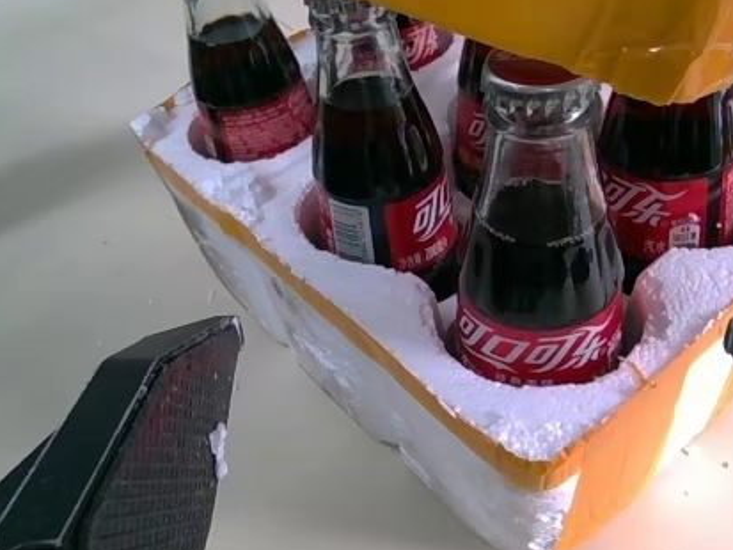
Query: Report the depth value at the crate near (409, 414). Roughly is fine.
Result: 9 in
Query: Report the depth value at the spot at pixel (2, 240). Roughly is fine.
Result: 18 in
Query: Report the depth value at the spot at pixel (547, 132). Roughly is fine.
Result: 7 in
Query: Report the depth value at the spot at pixel (213, 421). Roughly is fine.
Result: 4 in
Query: Report the depth value at the spot at pixel (364, 440). Roughly is fine.
Result: 12 in
